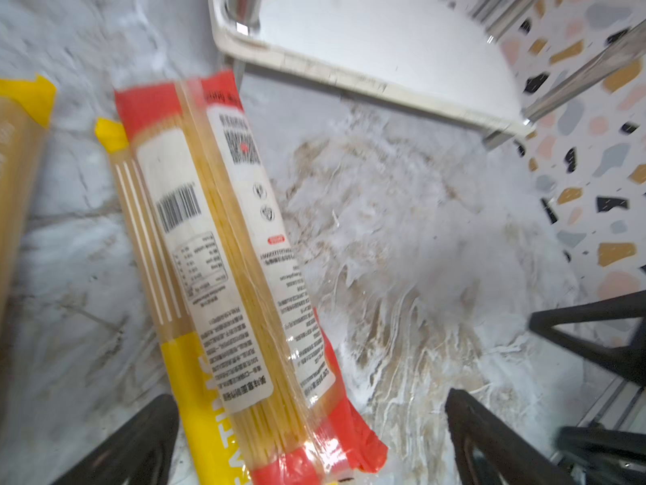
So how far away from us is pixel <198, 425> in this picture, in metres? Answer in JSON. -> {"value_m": 0.158}
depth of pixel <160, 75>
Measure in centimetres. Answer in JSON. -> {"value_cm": 24.3}
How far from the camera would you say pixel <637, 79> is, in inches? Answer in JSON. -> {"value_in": 19.2}
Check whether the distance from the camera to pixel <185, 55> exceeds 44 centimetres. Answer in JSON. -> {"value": false}
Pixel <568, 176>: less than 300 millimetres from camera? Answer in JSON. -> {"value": false}
